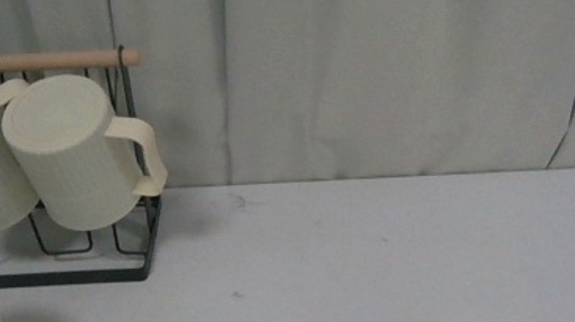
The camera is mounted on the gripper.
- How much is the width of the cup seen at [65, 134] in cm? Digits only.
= 8.3
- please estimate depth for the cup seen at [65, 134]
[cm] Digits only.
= 42.2
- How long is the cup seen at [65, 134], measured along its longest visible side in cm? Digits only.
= 11.7
